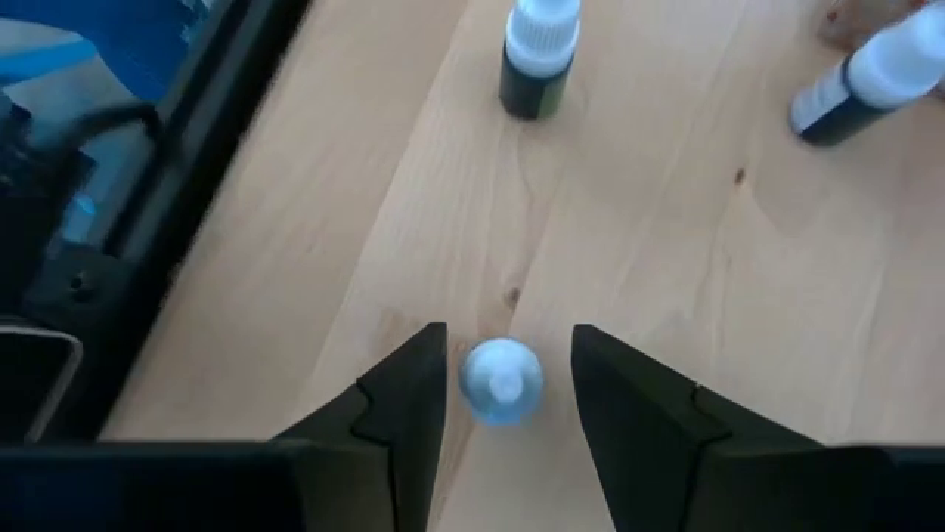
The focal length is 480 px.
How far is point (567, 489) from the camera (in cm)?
12.6
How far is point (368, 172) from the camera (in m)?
0.14
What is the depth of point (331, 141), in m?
0.15
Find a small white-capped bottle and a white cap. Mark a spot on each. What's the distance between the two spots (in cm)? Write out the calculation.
Small white-capped bottle: pixel (891, 73), depth ~ 11.2 cm
White cap: pixel (542, 28), depth ~ 10.9 cm
Difference across the image ~ 8.3 cm
Depth difference = 11.2 - 10.9 = 0.3 cm
Total distance = sqrt(difference across the image**2 + depth difference**2) = sqrt(8.3**2 + 0.3**2) = 8.3 cm
